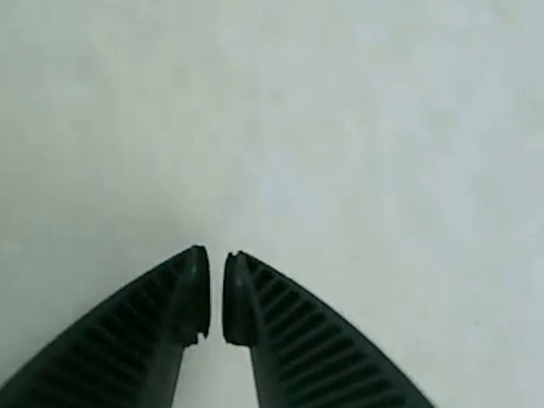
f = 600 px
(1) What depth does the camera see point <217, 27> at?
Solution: 6.6 in
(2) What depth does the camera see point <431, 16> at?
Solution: 7.2 in
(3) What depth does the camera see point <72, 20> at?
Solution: 6.3 in
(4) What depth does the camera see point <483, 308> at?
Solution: 7.3 in
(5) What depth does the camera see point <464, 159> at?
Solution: 7.3 in
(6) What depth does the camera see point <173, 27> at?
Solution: 6.5 in
